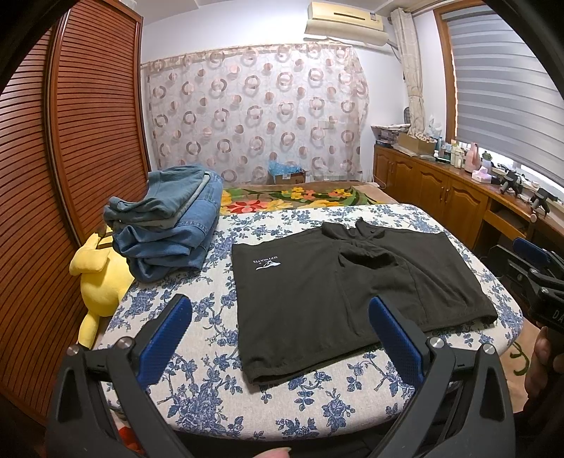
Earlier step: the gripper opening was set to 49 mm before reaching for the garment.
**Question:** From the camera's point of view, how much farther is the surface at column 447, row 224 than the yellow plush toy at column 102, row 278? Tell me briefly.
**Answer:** Close to 72.3 centimetres.

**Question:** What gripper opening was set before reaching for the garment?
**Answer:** 49 mm

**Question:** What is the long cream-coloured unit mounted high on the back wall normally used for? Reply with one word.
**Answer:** Cooling

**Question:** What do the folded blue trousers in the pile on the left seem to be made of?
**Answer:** They seem to be made of denim.

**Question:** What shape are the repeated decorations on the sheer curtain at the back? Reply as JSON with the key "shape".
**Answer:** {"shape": "ring"}

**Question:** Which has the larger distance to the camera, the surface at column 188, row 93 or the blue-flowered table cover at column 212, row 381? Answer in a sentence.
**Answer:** The surface at column 188, row 93 is the farther one.

